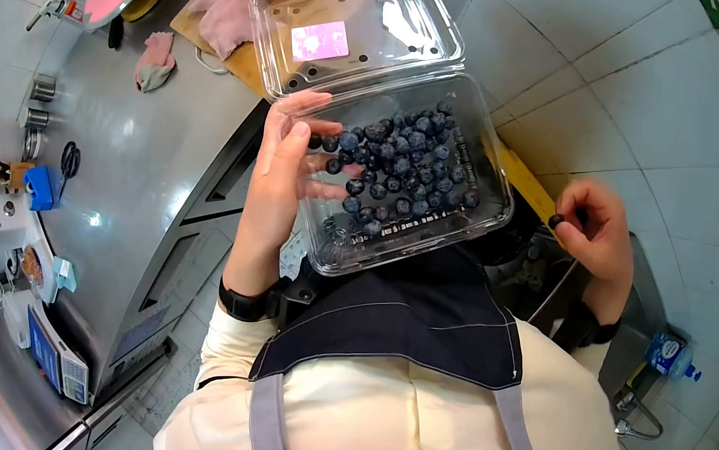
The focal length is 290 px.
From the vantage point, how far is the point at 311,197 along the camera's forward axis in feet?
0.854

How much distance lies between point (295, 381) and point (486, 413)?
132 millimetres

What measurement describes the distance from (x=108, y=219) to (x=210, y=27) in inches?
19.91

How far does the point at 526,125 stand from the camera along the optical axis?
2.018 feet

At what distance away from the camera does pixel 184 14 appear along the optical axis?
412 millimetres

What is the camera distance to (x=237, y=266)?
24.3 centimetres

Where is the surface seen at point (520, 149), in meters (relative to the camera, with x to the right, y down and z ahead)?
(0.469, -0.214, 0.735)

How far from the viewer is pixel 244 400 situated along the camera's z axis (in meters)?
0.176

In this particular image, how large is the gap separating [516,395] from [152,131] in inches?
27.93

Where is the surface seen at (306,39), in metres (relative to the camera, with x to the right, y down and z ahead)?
(-0.046, -0.164, 0.218)

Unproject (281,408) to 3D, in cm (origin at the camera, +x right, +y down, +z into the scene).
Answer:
(-5.0, 12.2, 16.0)

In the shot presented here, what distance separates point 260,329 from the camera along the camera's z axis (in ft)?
0.958

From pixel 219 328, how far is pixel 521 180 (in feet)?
1.945

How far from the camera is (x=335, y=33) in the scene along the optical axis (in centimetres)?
21.8

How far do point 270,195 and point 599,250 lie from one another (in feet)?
0.923

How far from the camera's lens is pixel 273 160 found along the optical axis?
7.87 inches

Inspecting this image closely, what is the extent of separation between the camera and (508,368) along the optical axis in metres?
0.172
